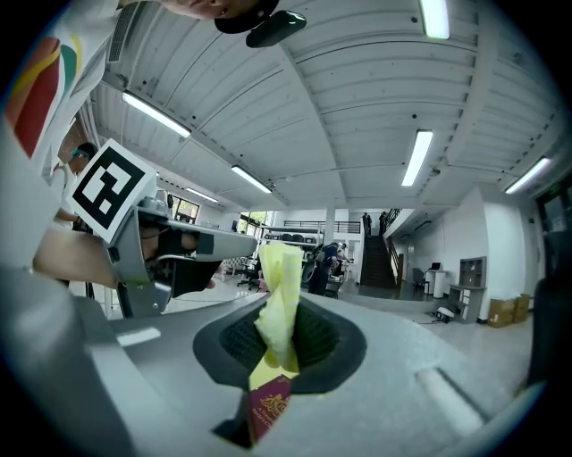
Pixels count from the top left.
**Question:** Need the camera-distance difference: the spot at 302,182 minus the spot at 336,104. Use m.
**Answer:** 1.92

**Question:** Need the camera-distance difference: the spot at 330,288 minus the spot at 388,164. Use m.
**Answer:** 1.04

**Question:** Need the camera-distance difference: the spot at 365,296 minus the spot at 383,130. Use m.
**Answer:** 1.42

**Question:** What's the distance to the spot at 380,256 from the camera position in m?
**Answer:** 4.69

